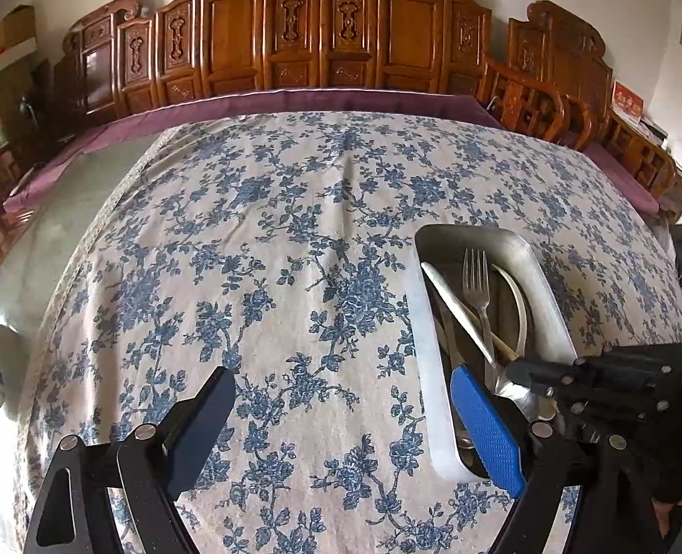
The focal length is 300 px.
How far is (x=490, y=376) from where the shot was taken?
208 mm

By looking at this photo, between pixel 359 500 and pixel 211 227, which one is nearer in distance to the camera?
pixel 359 500

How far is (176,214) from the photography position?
340 mm

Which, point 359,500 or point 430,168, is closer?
point 359,500

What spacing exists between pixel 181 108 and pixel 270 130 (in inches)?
29.89

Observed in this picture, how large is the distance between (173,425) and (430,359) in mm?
167

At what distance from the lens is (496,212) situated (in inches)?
14.30

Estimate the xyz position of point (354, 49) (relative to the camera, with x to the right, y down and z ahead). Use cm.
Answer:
(4.7, -87.9, 92.9)

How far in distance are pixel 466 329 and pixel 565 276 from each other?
0.646ft

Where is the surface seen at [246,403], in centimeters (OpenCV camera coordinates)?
(-7.2, 9.5, 20.6)

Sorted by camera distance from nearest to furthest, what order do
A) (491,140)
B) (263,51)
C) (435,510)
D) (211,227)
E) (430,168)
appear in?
(435,510)
(211,227)
(430,168)
(491,140)
(263,51)

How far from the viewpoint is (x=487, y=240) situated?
0.27 m

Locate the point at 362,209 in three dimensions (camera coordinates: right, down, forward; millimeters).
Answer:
(25, -79, 349)

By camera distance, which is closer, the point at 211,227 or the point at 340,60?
the point at 211,227

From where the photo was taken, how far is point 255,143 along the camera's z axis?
0.45m

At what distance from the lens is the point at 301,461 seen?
181 mm

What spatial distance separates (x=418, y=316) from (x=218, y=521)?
0.712ft

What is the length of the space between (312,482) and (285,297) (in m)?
0.16

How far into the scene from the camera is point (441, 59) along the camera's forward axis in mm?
938

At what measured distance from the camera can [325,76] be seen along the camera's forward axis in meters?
0.99

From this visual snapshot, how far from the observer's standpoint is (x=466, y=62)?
939 mm

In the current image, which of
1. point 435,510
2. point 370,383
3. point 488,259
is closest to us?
point 435,510

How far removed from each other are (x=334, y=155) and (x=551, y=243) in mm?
334
